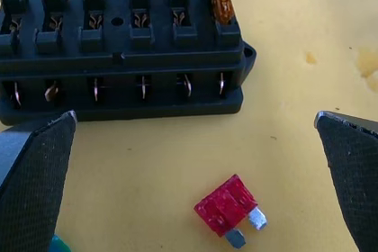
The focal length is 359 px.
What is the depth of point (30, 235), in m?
0.071
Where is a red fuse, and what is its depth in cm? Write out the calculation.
Location: (230, 205)
Opposite edges: (213, 229), (253, 196)
Span in the image = √((253 - 213)² + (229 - 196)²) = 52 px
Actual span ≈ 1.8 cm
Distance from the camera = focal length × actual span / span in the image = 359 × 1.8 / 52 = 12.4 cm
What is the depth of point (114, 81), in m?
0.137
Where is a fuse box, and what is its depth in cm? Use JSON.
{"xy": [118, 56], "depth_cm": 13.2}
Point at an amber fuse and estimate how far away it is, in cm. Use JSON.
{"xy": [223, 0], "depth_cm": 13.6}
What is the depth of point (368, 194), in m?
0.077
